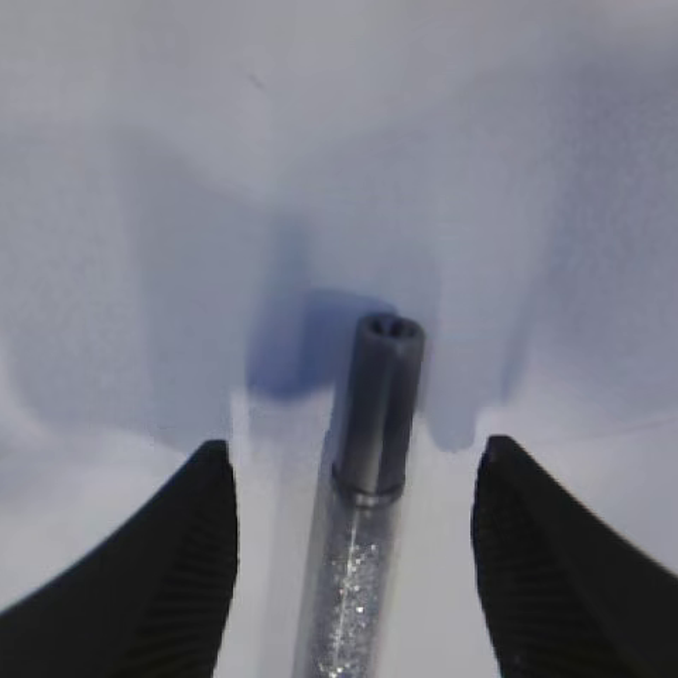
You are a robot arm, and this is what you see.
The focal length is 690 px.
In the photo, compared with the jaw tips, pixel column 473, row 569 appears lower.
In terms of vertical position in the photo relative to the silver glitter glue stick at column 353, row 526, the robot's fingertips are further up.
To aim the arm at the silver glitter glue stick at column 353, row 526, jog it 0.0cm to the right and 1.5cm down.
